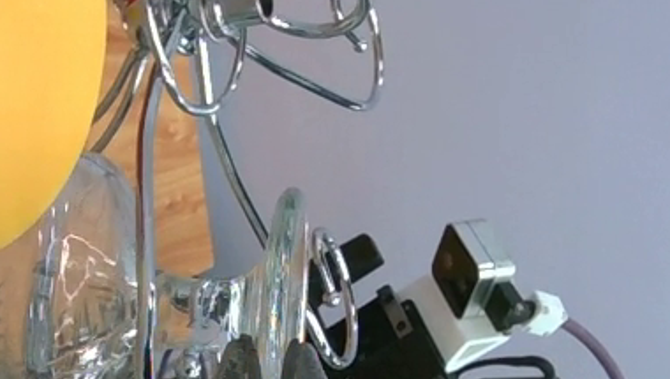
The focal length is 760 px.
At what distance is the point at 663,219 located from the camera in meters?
0.762

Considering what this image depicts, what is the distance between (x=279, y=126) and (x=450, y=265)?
1.581 ft

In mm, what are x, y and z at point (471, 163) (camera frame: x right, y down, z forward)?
(140, -25, 813)

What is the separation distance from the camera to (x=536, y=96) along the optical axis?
786 millimetres

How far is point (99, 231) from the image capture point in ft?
0.490

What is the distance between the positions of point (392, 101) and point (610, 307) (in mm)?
310

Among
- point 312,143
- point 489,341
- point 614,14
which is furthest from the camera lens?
point 312,143

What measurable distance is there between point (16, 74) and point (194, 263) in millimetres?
743

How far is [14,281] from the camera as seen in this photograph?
13.4 cm

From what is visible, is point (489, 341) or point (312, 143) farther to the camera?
point (312, 143)

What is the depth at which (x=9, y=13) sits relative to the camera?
0.407 feet

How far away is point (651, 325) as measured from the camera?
0.777 metres

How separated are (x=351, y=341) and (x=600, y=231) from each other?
1.449 ft

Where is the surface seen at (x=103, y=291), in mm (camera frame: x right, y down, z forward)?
(-46, 20, 147)

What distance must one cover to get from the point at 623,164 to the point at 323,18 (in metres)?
0.342

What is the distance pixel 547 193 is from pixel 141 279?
685 mm

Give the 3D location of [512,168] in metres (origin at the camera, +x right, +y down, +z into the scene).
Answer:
(0.179, -0.019, 0.801)

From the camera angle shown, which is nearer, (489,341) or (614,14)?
(489,341)

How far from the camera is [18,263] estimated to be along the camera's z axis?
13.5cm

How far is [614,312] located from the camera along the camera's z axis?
30.94 inches

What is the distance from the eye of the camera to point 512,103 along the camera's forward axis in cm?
79.4

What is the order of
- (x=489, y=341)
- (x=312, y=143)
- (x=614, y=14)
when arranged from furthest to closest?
(x=312, y=143)
(x=614, y=14)
(x=489, y=341)
